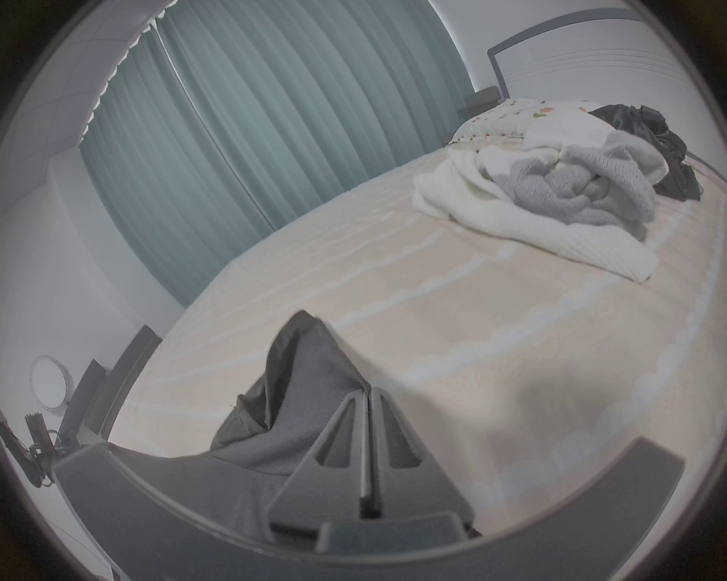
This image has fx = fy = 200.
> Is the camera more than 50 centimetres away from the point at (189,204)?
Yes.
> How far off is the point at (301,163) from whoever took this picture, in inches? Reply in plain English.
The depth of the point at (301,163) is 45.0 inches.
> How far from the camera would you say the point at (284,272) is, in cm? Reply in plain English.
In camera coordinates, the point at (284,272) has a depth of 41.2 centimetres.
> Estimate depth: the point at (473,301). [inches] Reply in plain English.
The depth of the point at (473,301) is 5.4 inches.
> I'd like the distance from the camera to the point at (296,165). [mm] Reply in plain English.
The point at (296,165) lies at roughly 1148 millimetres from the camera.
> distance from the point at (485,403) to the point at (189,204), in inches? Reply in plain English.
The vector from the point at (485,403) to the point at (189,204) has a length of 79.2 inches.
